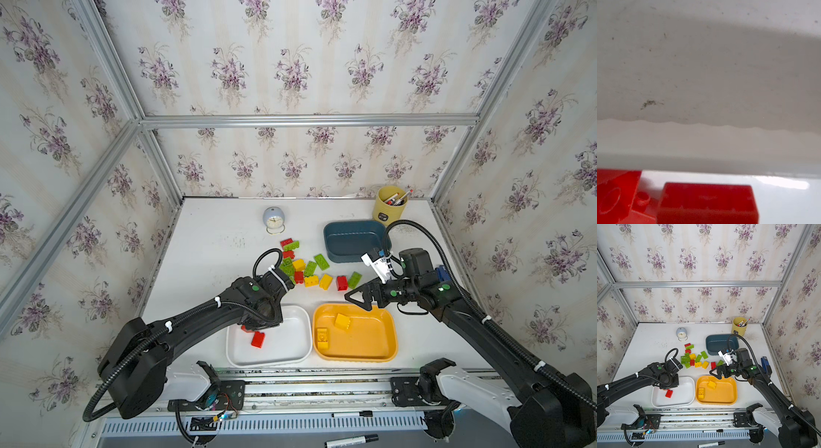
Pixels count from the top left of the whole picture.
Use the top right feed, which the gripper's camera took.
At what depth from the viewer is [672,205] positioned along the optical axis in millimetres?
77

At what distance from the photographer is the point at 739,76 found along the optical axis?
135 mm

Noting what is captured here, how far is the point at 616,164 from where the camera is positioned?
73mm

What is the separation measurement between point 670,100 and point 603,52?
0.041m

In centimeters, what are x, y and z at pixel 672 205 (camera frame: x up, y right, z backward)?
(-2.8, -1.2, -7.7)

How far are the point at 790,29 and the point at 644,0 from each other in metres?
0.076

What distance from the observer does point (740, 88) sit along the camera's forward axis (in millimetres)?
137

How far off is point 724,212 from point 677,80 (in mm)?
76

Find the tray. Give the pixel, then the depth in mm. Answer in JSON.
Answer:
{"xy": [816, 168], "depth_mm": 78}

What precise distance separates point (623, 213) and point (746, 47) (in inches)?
4.07

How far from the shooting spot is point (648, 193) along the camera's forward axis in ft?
0.481

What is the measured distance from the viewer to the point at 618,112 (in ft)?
0.447

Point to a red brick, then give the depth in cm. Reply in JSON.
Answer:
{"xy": [705, 218], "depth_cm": 7.6}

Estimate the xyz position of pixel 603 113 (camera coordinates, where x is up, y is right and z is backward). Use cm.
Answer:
(-0.1, -5.9, -13.6)

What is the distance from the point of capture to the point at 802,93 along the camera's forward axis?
0.140 m

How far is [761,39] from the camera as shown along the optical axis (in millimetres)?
131
